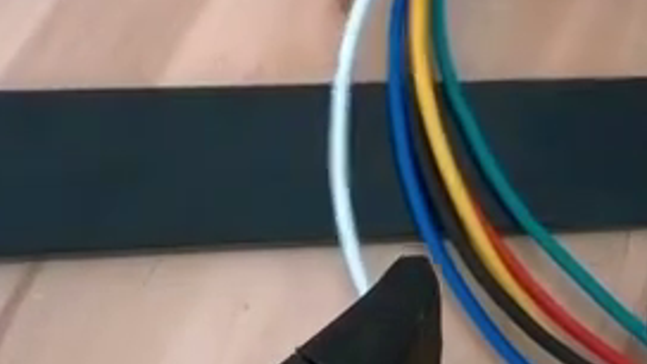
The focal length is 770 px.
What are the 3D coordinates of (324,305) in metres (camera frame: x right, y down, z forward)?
(0.001, 0.036, 0.233)

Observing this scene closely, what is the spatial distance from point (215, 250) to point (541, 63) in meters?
0.122

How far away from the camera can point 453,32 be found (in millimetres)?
260

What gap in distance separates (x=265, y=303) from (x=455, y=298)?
0.056m

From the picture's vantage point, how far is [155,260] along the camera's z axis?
240 millimetres

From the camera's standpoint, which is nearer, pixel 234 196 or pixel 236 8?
pixel 234 196

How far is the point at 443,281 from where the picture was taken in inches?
9.16

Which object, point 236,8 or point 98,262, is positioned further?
point 236,8

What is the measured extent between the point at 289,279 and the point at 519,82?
0.098 metres

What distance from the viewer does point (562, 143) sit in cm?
24.1

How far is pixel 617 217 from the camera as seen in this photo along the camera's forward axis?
232 mm

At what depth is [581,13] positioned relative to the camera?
0.855ft

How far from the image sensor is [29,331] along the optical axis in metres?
0.235

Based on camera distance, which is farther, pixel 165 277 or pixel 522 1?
pixel 522 1

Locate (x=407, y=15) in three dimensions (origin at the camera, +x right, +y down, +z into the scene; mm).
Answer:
(28, -55, 253)

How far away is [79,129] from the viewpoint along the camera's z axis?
0.251 m

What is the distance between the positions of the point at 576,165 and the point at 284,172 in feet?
0.303

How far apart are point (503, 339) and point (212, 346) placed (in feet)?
0.273

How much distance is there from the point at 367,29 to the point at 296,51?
25 mm

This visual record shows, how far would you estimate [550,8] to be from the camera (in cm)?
26.2

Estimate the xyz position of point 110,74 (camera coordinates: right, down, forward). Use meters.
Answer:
(-0.065, -0.034, 0.260)
